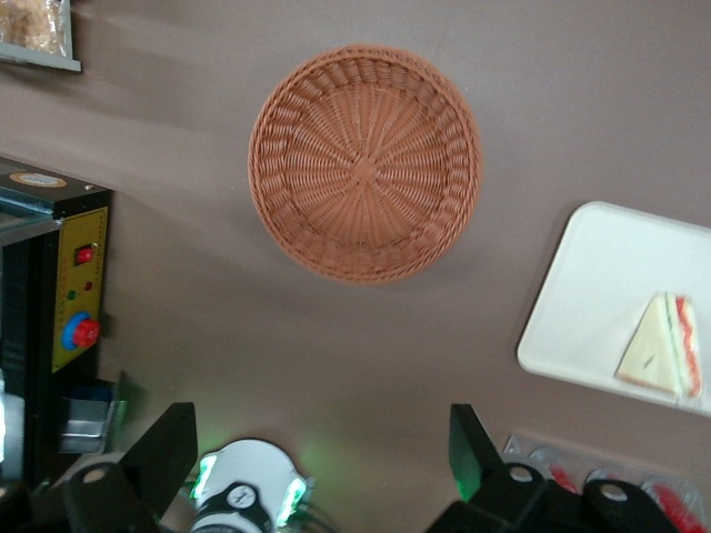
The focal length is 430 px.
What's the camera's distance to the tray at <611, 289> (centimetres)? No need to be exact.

Looks like 62 cm.

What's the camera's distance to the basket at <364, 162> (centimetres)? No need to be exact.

Looks like 57 cm.

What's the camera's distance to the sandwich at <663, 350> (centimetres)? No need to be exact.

Looks like 58 cm.

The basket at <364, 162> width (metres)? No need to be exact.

0.29 m

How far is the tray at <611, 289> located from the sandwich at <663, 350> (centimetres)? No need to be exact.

~10 cm

